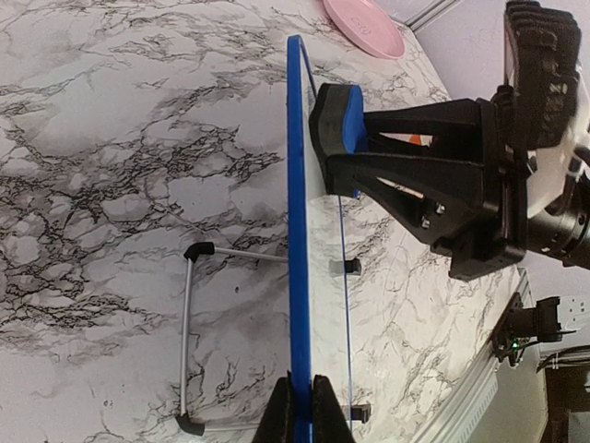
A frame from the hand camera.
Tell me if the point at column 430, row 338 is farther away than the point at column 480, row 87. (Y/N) N
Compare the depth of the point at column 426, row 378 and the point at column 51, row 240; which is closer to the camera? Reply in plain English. The point at column 51, row 240, by the look of it.
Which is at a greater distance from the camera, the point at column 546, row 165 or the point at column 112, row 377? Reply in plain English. That would be the point at column 112, row 377.
